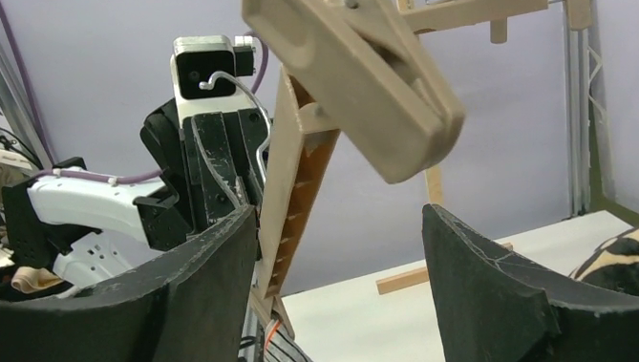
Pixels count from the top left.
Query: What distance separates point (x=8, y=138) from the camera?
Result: 75 centimetres
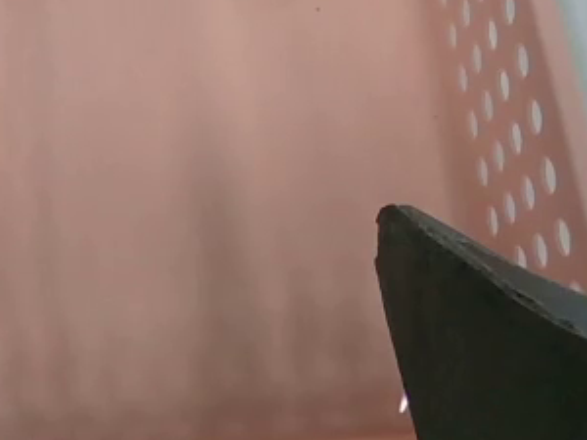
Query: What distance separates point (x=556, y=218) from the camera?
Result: 21 centimetres
